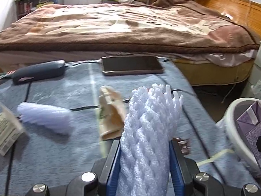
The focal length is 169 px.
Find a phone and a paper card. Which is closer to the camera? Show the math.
Phone: at (132, 65), depth ≈ 42.0 cm
Paper card: at (3, 132), depth ≈ 17.8 cm
Comparison: 17.8 < 42.0
Closer: paper card
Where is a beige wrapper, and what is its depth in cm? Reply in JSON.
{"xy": [111, 116], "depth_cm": 23.2}
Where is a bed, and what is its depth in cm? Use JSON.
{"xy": [119, 28], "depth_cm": 91.5}
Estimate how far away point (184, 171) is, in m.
0.082
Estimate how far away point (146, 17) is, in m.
1.291
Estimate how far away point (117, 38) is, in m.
0.719
